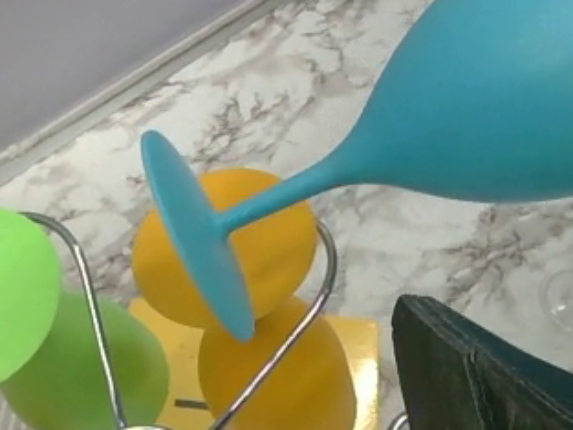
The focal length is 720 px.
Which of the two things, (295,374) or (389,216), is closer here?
(295,374)

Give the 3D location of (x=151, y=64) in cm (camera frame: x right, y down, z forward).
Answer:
(-15.1, -16.7, 79.1)

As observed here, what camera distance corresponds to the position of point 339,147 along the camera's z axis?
0.226 metres

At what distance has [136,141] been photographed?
28.80 inches

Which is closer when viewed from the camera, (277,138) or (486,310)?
(486,310)

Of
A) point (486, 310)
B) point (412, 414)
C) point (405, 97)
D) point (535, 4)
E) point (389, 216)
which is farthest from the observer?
point (389, 216)

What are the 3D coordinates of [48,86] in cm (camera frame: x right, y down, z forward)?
(-24.3, -13.1, 71.6)

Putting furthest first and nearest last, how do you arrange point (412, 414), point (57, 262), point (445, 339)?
point (57, 262) > point (412, 414) > point (445, 339)

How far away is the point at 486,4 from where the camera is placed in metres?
0.198

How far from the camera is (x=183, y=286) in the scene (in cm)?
27.5

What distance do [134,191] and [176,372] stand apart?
199 millimetres

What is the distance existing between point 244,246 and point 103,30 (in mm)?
515

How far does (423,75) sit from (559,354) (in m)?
0.496

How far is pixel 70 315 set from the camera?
32.7 cm

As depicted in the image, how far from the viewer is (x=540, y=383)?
98mm

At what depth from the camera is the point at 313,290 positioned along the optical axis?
0.652 m

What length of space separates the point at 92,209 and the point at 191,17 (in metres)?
0.268

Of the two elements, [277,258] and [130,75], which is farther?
[130,75]

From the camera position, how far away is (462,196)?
21.8 centimetres

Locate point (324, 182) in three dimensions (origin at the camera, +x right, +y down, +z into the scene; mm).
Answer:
(11, -10, 223)

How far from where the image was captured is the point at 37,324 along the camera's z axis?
10.08 inches

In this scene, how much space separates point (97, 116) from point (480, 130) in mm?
610

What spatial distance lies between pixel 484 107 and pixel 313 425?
21.9 cm
